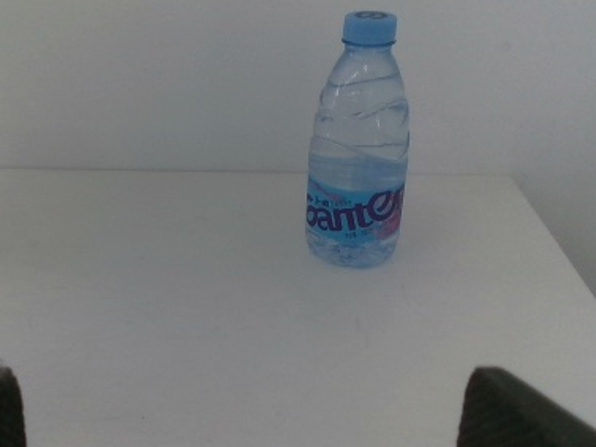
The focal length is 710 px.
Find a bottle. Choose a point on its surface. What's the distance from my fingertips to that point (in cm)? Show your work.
Where the fingertips would meet: pixel (243, 420), depth ≈ 11.9 cm
Bottle: pixel (359, 125), depth ≈ 44.1 cm
Ahead = object depth - fingertip depth = 44.1 - 11.9 = 32.2 cm
Right of the fingertips ≈ 9.0 cm
Down from the fingertips ≈ -9.6 cm
Total distance = √(ahead² + right² + down²) = √(32.2² + 9.0² + (-9.6)²) = 34.8 cm
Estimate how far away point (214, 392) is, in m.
0.380
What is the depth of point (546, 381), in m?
0.380
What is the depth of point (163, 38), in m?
0.591
